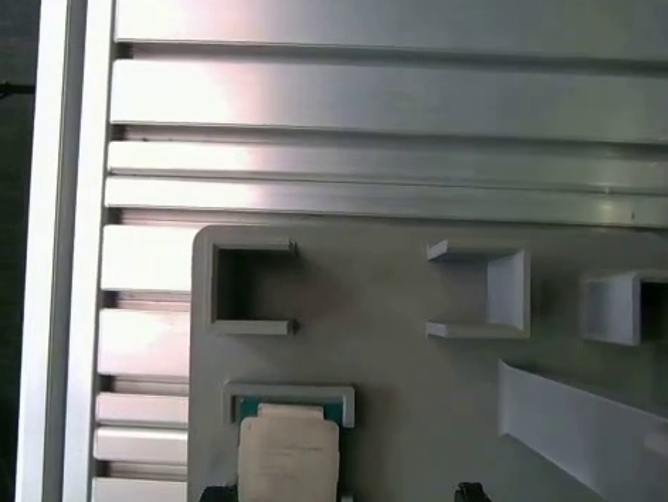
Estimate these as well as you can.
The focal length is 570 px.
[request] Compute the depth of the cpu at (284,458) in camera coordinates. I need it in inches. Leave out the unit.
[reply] 9.2
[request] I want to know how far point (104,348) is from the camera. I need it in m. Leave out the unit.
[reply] 0.260
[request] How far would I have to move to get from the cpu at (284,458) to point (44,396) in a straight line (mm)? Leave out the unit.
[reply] 120
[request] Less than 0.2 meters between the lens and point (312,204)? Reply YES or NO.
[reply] NO
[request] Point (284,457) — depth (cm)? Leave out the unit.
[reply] 23.5
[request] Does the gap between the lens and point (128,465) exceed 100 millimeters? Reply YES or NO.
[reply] YES
